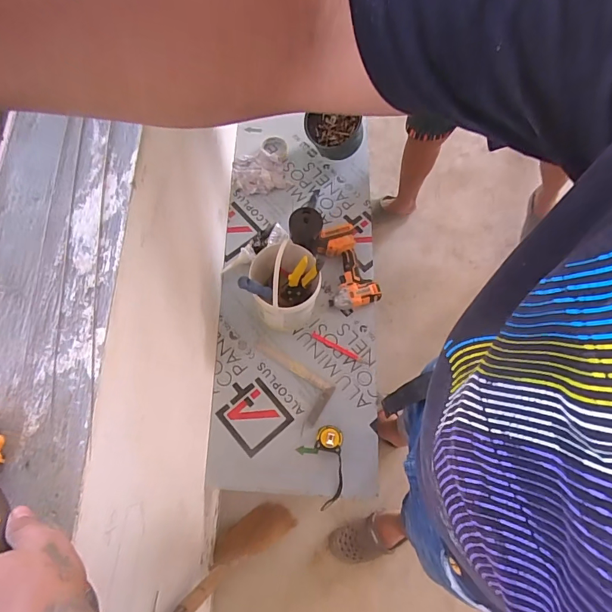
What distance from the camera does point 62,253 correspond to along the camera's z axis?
482mm

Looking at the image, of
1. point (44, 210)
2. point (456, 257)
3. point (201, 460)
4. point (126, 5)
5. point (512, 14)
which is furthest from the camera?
point (456, 257)

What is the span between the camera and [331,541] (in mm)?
1223

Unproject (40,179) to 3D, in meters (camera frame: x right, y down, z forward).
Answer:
(-0.333, -0.158, 0.510)

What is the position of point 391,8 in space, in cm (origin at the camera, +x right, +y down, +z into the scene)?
(4.2, -14.5, 20.7)

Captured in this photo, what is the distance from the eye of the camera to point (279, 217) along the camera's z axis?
1.26 metres

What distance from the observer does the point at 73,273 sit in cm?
47.4

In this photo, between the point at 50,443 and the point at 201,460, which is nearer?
the point at 50,443

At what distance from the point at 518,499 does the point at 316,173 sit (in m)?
1.19

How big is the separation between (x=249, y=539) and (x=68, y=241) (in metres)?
1.06

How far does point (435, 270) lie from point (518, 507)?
137.5cm

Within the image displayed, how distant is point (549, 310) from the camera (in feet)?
0.83

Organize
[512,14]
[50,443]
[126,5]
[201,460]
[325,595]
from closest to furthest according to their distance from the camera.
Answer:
[512,14]
[126,5]
[50,443]
[201,460]
[325,595]

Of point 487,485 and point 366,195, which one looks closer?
point 487,485

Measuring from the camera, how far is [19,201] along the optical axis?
501 mm

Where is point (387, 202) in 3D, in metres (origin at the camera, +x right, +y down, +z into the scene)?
(0.312, -0.396, 1.604)

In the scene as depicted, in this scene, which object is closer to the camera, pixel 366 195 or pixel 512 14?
pixel 512 14

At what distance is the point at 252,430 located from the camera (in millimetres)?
1051

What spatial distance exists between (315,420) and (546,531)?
825mm

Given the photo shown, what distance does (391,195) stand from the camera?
1.67 meters

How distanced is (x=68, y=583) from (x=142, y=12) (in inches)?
14.81

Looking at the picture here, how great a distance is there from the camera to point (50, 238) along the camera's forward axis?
1.600 feet

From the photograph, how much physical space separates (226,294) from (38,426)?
2.464 ft
